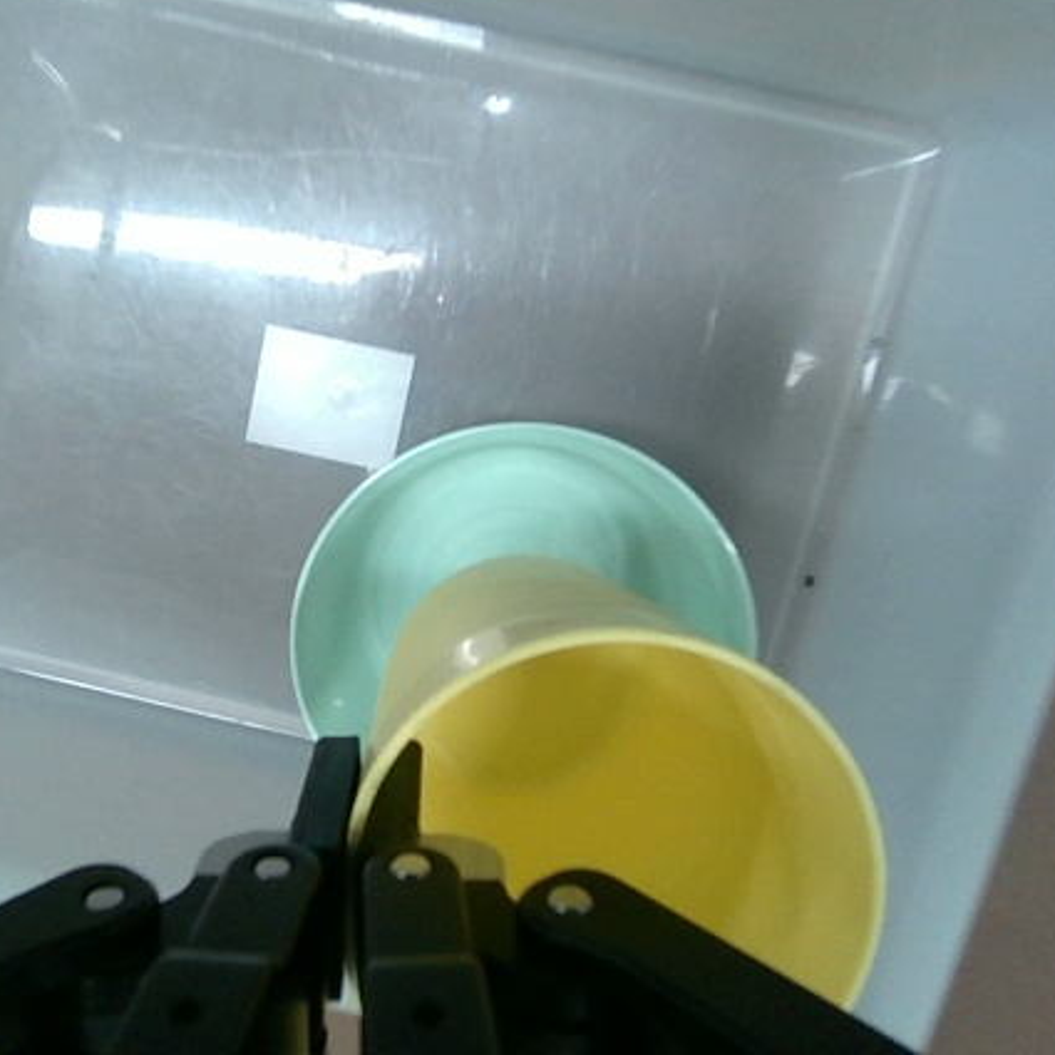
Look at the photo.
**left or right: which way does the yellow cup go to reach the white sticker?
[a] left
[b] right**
[a]

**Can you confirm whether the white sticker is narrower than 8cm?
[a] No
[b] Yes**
[b]

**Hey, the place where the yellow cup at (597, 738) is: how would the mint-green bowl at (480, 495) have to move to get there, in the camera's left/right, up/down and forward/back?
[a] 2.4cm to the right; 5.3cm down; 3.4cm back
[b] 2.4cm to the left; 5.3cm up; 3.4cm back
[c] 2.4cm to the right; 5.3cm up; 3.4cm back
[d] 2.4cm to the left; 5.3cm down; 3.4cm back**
[a]

